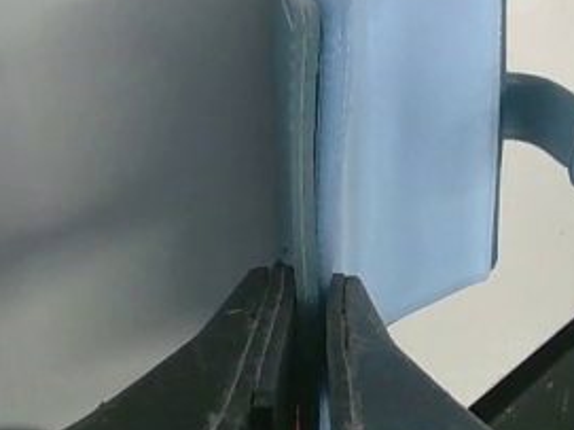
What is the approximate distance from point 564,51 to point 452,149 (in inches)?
3.51

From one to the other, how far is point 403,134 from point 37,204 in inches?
3.70

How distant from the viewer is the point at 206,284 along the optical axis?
0.202 m

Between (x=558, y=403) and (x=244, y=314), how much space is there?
30.6 centimetres

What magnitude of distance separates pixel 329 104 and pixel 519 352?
0.230 m

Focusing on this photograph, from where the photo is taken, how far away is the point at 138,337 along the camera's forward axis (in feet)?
0.635

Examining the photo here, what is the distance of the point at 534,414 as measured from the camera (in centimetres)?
36.8

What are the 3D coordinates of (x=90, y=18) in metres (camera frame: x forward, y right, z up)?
(0.159, -0.037, 0.037)

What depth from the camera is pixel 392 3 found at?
0.198m

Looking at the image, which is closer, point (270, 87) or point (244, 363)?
point (244, 363)

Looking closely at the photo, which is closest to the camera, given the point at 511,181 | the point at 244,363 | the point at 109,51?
the point at 244,363

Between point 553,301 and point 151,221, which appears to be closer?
point 151,221

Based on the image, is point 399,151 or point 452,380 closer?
point 399,151

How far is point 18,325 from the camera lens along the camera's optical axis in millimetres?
171

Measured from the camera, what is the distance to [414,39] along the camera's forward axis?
20.5cm

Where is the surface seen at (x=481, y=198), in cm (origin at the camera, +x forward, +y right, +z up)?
(23.6, 5.6, 0.5)

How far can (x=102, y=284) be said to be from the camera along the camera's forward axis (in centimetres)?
18.1

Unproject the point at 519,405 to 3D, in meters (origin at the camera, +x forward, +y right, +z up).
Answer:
(0.353, 0.100, -0.082)

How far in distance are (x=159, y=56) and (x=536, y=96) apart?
107 millimetres

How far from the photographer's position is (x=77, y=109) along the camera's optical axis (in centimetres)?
16.3

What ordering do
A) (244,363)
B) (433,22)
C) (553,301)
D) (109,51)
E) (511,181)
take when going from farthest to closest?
(553,301) > (511,181) > (433,22) > (109,51) > (244,363)

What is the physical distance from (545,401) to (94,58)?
0.931 feet

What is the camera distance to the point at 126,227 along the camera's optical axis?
181 millimetres
